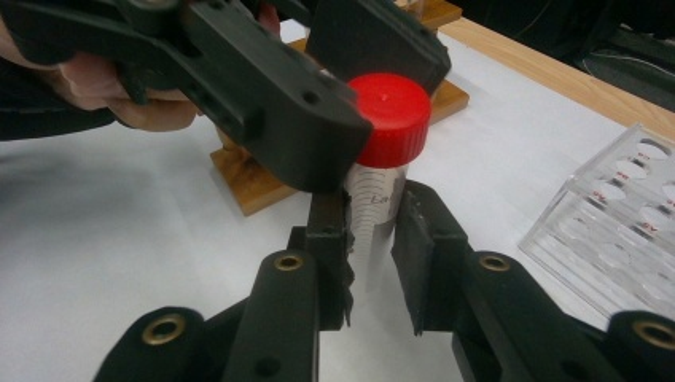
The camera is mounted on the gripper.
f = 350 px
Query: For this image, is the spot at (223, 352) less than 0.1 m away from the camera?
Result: Yes
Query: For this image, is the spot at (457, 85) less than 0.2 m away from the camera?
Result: No
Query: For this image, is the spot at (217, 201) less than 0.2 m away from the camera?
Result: No
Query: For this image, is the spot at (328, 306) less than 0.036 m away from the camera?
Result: No
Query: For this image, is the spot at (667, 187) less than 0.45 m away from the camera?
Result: Yes
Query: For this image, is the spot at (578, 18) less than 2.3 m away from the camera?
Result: Yes
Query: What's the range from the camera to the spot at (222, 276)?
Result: Around 0.23 m
